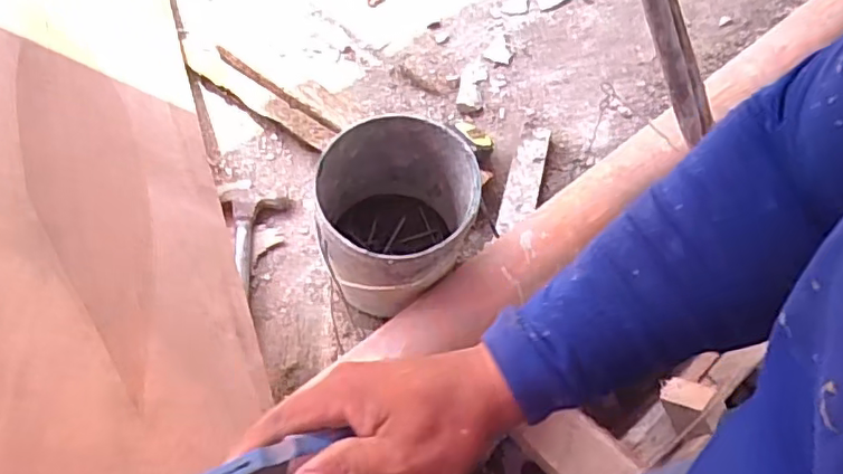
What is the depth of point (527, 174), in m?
0.915
